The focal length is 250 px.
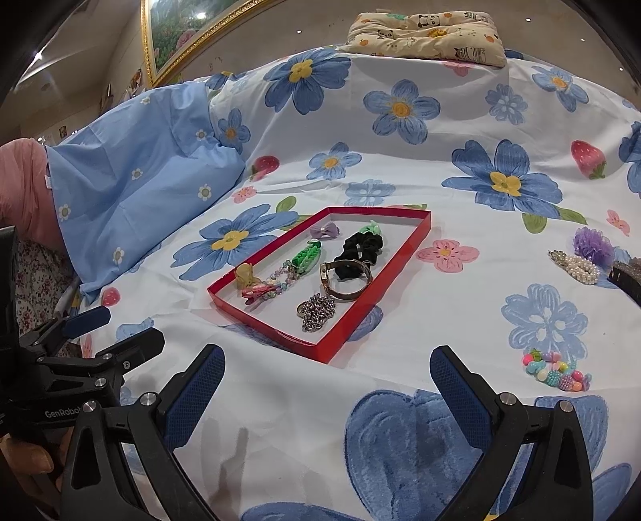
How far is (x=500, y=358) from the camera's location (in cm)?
16.1

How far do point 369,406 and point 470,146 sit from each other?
1.883 feet

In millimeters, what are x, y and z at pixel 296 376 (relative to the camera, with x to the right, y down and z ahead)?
(-21, 72, 163)

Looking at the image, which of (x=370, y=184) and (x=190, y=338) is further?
(x=370, y=184)

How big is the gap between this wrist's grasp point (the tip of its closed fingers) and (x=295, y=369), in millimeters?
55

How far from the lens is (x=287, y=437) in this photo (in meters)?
0.14

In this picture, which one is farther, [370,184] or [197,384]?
[370,184]

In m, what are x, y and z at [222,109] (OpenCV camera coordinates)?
(-0.367, -0.589, 0.678)

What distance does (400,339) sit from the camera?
0.21 metres

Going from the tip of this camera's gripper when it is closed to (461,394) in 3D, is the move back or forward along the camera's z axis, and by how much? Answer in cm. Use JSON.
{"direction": "back", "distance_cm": 5.3}

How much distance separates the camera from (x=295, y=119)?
58.9 centimetres

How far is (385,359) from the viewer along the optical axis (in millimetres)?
193

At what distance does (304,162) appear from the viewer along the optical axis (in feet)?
2.11

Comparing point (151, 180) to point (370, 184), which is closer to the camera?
point (370, 184)

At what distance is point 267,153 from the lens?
691mm

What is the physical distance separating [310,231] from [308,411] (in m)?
0.33

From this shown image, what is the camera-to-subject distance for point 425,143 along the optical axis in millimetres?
485

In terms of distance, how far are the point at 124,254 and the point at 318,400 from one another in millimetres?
623

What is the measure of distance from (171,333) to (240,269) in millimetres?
136

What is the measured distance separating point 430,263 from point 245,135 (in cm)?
72.3

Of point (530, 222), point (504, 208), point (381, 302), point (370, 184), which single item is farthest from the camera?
point (370, 184)

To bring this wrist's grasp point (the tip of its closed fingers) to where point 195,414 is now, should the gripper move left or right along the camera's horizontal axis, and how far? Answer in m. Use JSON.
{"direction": "left", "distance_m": 0.052}

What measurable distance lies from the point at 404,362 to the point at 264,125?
744 mm

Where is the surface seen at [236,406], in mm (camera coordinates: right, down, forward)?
(-67, 99, 158)

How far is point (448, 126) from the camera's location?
44.6cm

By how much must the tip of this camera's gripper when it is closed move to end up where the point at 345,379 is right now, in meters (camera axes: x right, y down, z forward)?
(0.012, 0.033, 0.024)

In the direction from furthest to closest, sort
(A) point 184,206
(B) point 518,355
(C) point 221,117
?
(C) point 221,117, (A) point 184,206, (B) point 518,355
